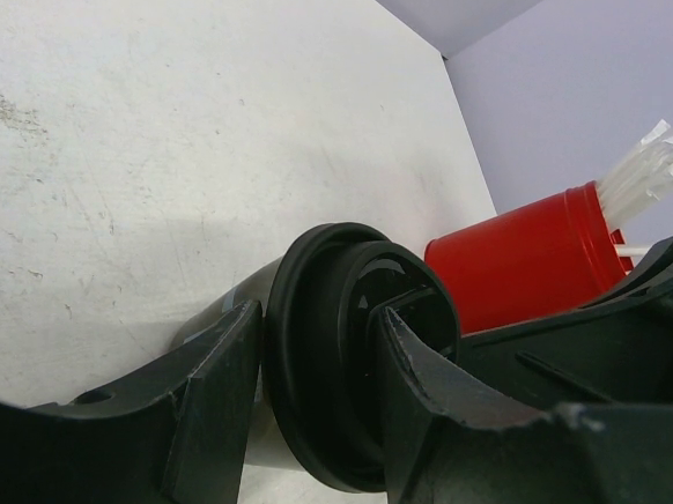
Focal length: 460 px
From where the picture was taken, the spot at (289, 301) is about 135 mm away.
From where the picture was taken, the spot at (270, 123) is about 308 mm away.
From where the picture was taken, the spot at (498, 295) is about 386 mm away.
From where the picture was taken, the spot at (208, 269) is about 230 mm away.
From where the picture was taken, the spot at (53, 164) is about 185 mm away.
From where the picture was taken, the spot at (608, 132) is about 644 mm away.
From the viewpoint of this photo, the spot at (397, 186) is 428 mm away.
